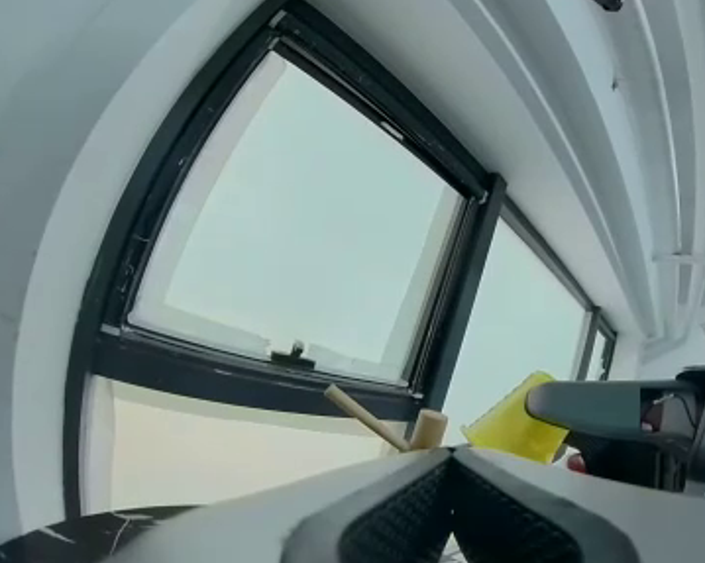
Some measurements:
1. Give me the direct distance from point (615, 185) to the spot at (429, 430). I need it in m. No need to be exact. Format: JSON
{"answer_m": 1.44}
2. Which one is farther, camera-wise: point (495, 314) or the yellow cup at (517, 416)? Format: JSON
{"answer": "point (495, 314)"}
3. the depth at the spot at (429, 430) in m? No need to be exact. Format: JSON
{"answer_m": 0.18}
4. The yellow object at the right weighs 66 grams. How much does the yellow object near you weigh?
66 grams
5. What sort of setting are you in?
Indoors, beside large windows
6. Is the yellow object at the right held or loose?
Held
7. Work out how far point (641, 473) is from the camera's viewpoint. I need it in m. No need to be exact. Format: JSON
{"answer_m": 0.11}
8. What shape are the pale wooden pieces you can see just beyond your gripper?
They are rod-like, with rounded sides like cylinders.
